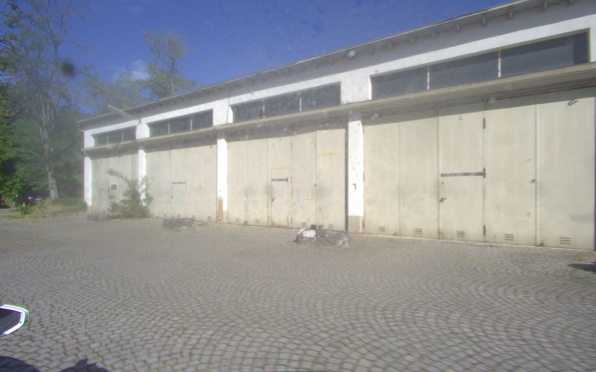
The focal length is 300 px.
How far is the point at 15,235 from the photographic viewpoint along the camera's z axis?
10311mm

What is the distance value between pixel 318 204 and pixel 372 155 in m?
2.42

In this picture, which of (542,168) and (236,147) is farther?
(236,147)

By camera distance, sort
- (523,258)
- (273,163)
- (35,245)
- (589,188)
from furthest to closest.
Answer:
(273,163) > (35,245) > (589,188) > (523,258)

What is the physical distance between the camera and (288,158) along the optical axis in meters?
11.2

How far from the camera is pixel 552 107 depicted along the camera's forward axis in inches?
282

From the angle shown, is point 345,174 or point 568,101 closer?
point 568,101

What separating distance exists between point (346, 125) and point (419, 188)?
3.01 metres

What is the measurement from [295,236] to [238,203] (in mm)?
3943

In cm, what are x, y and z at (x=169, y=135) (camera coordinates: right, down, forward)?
(-610, -256, 1437)

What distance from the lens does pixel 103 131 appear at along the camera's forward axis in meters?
18.4

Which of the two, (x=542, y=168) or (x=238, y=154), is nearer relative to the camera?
(x=542, y=168)

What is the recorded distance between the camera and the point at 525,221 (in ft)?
24.4

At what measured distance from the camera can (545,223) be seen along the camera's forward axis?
7.21m

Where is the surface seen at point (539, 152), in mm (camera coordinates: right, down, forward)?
(5765, -914, 7273)

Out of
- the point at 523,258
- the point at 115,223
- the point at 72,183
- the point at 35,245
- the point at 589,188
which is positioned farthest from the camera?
the point at 72,183

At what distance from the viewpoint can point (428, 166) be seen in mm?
8591

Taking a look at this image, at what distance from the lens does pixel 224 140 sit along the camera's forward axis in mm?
12841

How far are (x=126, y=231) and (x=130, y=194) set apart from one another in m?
4.89

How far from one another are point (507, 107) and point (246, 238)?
7748 mm

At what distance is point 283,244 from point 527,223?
6.03m

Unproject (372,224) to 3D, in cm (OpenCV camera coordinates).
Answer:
(230, 98, 947)

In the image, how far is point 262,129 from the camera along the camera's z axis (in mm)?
11908
